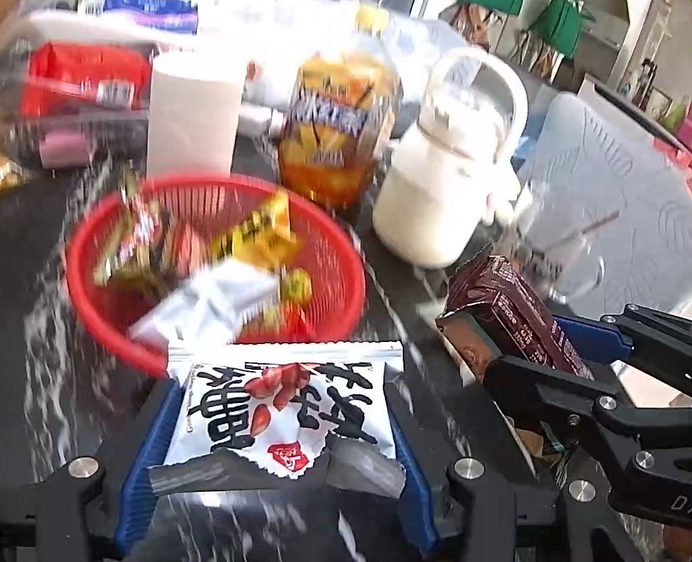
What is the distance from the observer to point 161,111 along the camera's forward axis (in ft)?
0.884

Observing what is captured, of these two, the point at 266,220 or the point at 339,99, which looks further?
the point at 339,99

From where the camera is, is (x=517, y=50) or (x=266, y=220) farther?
(x=517, y=50)

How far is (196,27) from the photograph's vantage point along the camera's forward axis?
1.481 ft

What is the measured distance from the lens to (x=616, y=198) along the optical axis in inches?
23.11

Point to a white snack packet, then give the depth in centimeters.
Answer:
[284, 406], 9.9 centimeters

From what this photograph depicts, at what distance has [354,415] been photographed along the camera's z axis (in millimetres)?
99

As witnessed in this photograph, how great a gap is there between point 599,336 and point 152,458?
182mm

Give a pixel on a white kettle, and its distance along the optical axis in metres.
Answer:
[440, 187], 0.318 metres

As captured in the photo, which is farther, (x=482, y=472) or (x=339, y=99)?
(x=339, y=99)

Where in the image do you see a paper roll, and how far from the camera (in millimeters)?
[195,121], 277 millimeters

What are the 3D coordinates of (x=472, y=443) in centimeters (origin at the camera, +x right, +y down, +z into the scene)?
(9.1, 11.0, 26.0)

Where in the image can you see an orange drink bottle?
(338, 128)

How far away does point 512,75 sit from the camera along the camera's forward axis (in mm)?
273

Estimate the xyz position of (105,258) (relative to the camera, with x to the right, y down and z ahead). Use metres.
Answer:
(-0.133, -0.013, 0.199)

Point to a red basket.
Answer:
[95,293]

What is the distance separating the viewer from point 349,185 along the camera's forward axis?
0.390m

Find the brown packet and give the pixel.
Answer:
[507, 313]

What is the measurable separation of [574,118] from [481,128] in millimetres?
496

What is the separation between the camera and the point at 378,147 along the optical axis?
0.374 meters

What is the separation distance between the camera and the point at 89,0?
0.399 metres

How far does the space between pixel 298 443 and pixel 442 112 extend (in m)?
0.270

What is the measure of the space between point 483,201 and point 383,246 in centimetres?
10.6
